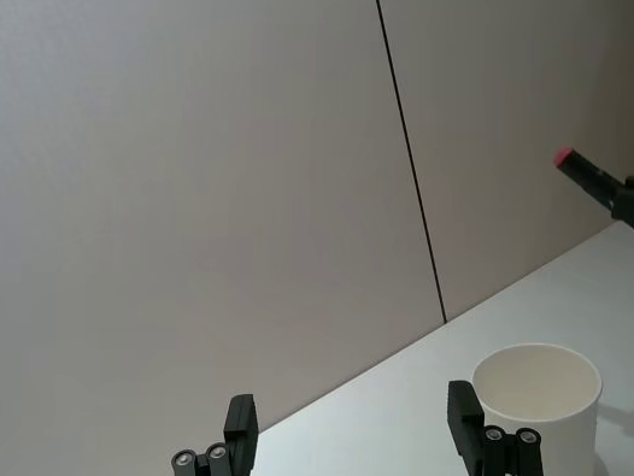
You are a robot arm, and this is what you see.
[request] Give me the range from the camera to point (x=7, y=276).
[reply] ~39.6 centimetres
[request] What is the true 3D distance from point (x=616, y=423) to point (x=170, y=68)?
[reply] ~50.4 centimetres
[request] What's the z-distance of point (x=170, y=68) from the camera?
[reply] ~42.7 centimetres
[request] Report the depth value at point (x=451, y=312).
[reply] ~63.5 centimetres
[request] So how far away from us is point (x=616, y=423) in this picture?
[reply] ~40.4 centimetres
